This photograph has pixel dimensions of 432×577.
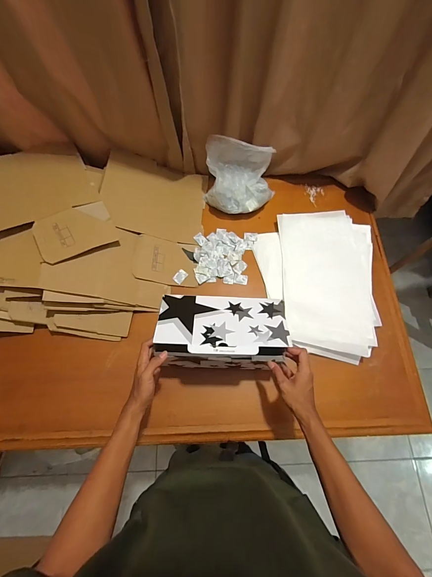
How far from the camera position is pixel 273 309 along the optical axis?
0.64 metres

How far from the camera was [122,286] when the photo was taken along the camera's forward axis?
0.75m

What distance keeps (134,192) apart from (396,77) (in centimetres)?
70.8

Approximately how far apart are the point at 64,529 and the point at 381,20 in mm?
962

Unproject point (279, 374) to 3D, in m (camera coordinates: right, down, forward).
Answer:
(0.129, 0.175, 0.569)

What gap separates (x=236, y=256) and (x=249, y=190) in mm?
203

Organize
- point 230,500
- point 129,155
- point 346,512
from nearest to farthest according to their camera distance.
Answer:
point 230,500
point 346,512
point 129,155

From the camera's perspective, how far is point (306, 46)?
1.881ft

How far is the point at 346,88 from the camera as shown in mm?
632

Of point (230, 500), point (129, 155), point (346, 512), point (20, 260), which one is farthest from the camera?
point (129, 155)

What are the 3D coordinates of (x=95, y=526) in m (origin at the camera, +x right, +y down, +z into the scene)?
(-0.164, 0.323, 0.380)

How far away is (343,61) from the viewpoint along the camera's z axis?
1.898 ft

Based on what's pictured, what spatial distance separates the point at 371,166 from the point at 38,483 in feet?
6.16

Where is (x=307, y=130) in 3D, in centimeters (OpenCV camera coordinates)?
(25.4, -44.0, 77.7)

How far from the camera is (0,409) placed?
0.69 metres

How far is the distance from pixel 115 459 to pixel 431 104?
91.7cm

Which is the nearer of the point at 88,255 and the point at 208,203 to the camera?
the point at 88,255

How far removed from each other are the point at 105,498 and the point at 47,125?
35.97 inches

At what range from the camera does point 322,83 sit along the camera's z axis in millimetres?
633

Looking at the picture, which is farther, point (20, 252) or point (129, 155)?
point (129, 155)

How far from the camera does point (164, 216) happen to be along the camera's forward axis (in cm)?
85.3

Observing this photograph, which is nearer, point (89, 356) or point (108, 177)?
point (89, 356)

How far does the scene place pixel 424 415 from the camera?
68.9 cm
